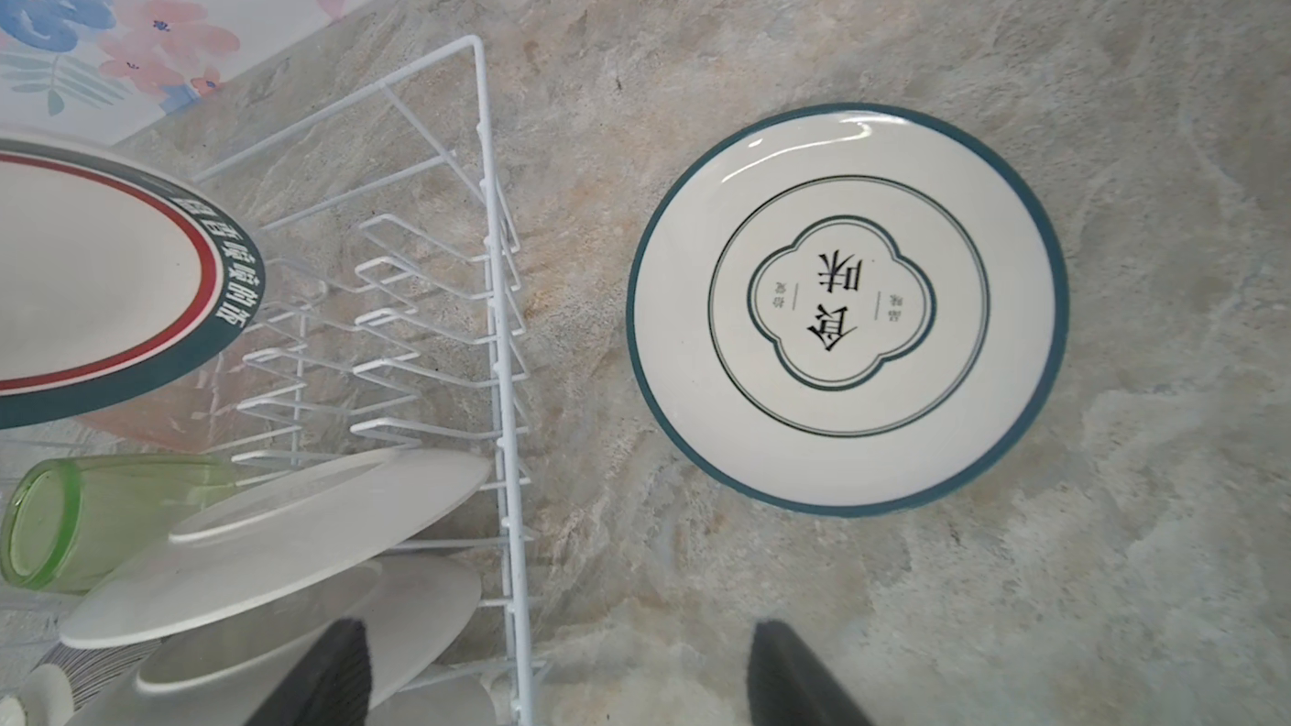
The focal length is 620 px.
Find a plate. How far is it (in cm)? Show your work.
Pixel: (851, 273)
Endpoints: (830, 513), (864, 105)
Apparent size = sqrt((864 - 830)^2 + (513 - 105)^2) = 409 px
Real size: about 17.5 cm
Distance from the camera = focal length * real size / apparent size = 620 * 17.5 / 409 = 26.5 cm
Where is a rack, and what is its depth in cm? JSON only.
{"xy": [375, 357], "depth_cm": 40.7}
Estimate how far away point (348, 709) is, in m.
0.084
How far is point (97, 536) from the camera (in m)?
0.321
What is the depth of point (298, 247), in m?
0.475
